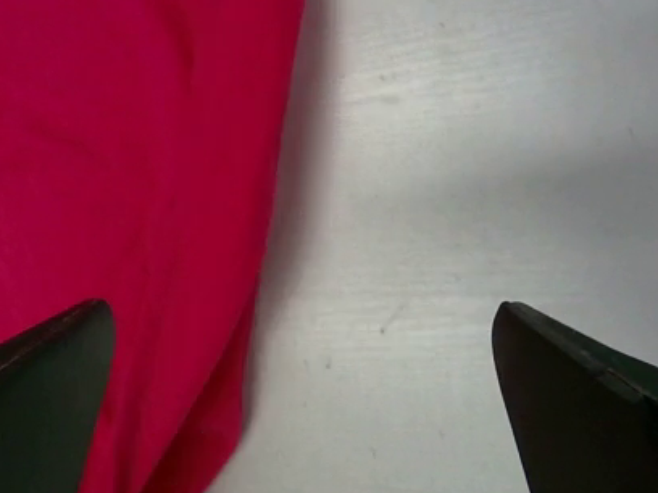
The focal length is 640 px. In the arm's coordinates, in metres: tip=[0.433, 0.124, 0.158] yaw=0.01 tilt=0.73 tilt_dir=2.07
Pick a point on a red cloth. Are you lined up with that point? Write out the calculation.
Red cloth: pixel (83, 21)
Where the gripper would land if it went straight down: (426, 194)
Error right in the picture ≈ -0.180 m
Error up in the picture ≈ 0.078 m
Picture right, in the arm's axes = (cos(yaw), sin(yaw)) = (cos(0.01), sin(0.01)) = (1.000, 0.010)
Picture up, in the arm's axes = (-sin(yaw), cos(yaw)) = (-0.010, 1.000)
Move = error right * picture right + error up * picture up = -0.180 * (1.000, 0.010) + 0.078 * (-0.010, 1.000) = (-0.181, 0.076) m
New position = tip + move = (0.433, 0.124) + (-0.181, 0.076) = (0.252, 0.200) m
Length of the move = sqrt((-0.181)^2 + 0.076^2) = 0.196 m
Lined up (within 0.02 m)? 0.196 >= 0.02, so no
